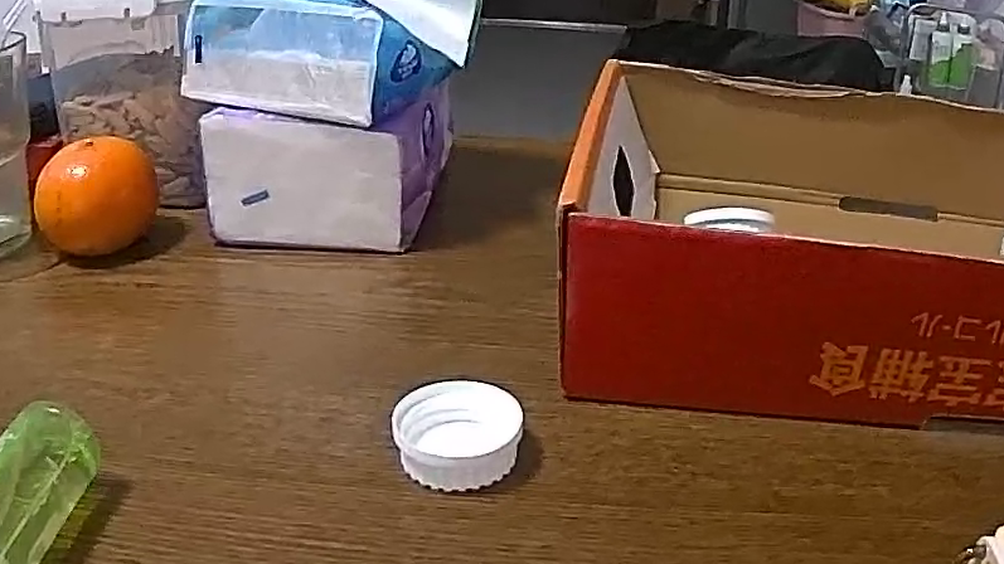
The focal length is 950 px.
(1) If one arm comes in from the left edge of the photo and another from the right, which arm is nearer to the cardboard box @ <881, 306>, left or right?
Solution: Right
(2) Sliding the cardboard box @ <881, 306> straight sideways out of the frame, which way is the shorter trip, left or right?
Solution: Right
